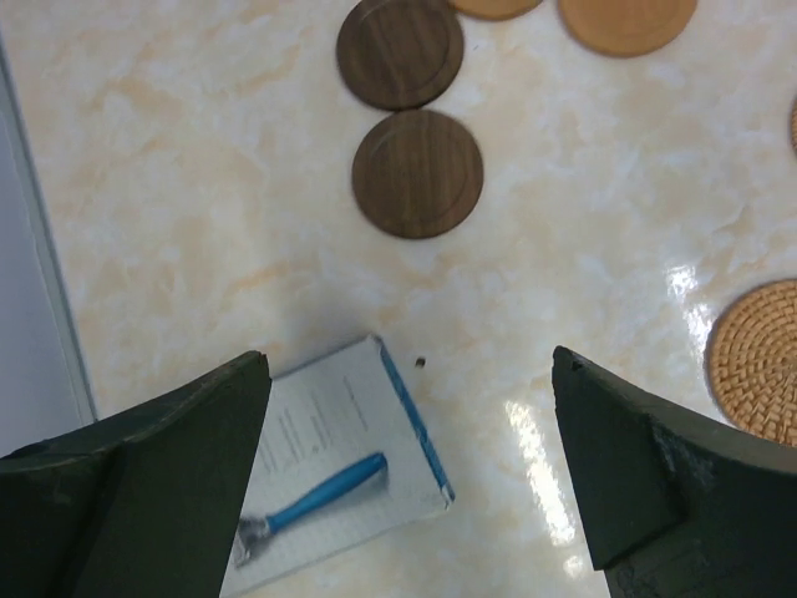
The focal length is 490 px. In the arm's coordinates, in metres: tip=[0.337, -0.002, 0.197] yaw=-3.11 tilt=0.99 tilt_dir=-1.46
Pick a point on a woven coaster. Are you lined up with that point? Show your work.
Woven coaster: pixel (754, 336)
Spot straight below the gripper: (447, 359)
Gap right in the image ≈ 0.189 m
Gap up in the image ≈ 0.012 m
Image right, in the arm's axes = (cos(yaw), sin(yaw)) = (cos(-3.11), sin(-3.11)) = (-1.000, -0.032)
Image up, in the arm's axes = (-sin(yaw), cos(yaw)) = (0.032, -1.000)
Move = gap right × image right + gap up × image up = 0.189 × (-1.000, -0.032) + 0.012 × (0.032, -1.000) = (-0.189, -0.018) m
Goal = tip + move = (0.337, -0.002) + (-0.189, -0.018) = (0.148, -0.020) m
Length of the move = √((-0.189)² + (-0.018)²) = 0.190 m
Lined up (within 0.02 m)? 0.190 ≥ 0.02, so no
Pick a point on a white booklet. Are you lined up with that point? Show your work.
White booklet: pixel (344, 408)
Spot straight below the gripper: (447, 359)
Gap right in the image ≈ -0.061 m
Gap up in the image ≈ -0.030 m
Image right, in the arm's axes = (cos(yaw), sin(yaw)) = (cos(-3.11), sin(-3.11)) = (-1.000, -0.032)
Image up, in the arm's axes = (-sin(yaw), cos(yaw)) = (0.032, -1.000)
Move = gap right × image right + gap up × image up = -0.061 × (-1.000, -0.032) + (-0.030) × (0.032, -1.000) = (0.060, 0.032) m
Goal = tip + move = (0.337, -0.002) + (0.060, 0.032) = (0.397, 0.030) m
Length of the move = √(0.060² + 0.032²) = 0.068 m
Lined up (within 0.02 m)? 0.068 ≥ 0.02, so no
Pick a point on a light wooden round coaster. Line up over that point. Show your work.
Light wooden round coaster: pixel (615, 28)
Spot straight below the gripper: (447, 359)
Gap right in the image ≈ 0.116 m
Gap up in the image ≈ 0.216 m
Image right, in the arm's axes = (cos(yaw), sin(yaw)) = (cos(-3.11), sin(-3.11)) = (-1.000, -0.032)
Image up, in the arm's axes = (-sin(yaw), cos(yaw)) = (0.032, -1.000)
Move = gap right × image right + gap up × image up = 0.116 × (-1.000, -0.032) + 0.216 × (0.032, -1.000) = (-0.109, -0.220) m
Goal = tip + move = (0.337, -0.002) + (-0.109, -0.220) = (0.228, -0.222) m
Length of the move = √((-0.109)² + (-0.220)²) = 0.246 m
Lined up before the move (within 0.02 m)? 0.246 ≥ 0.02, so no
